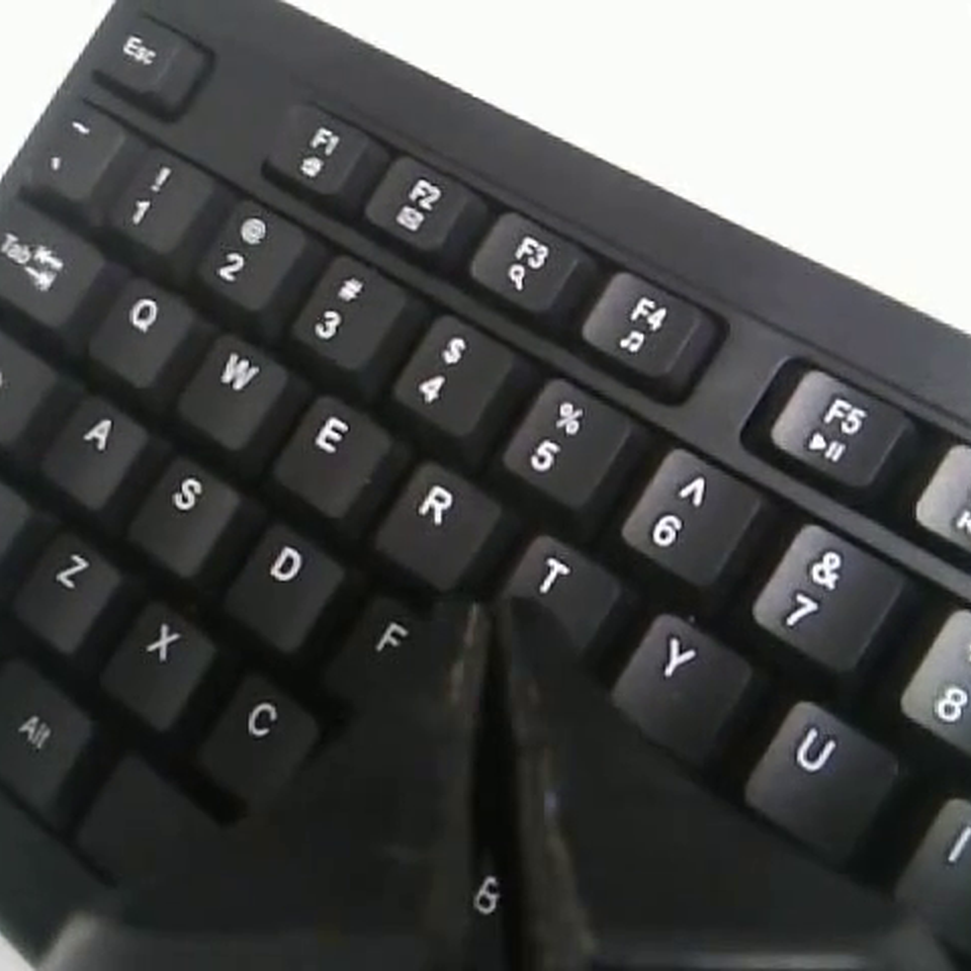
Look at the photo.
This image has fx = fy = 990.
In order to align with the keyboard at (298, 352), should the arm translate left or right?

left

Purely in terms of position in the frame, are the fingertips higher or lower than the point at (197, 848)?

higher

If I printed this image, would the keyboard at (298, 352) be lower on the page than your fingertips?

no

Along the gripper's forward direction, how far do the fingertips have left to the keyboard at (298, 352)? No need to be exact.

2 inches

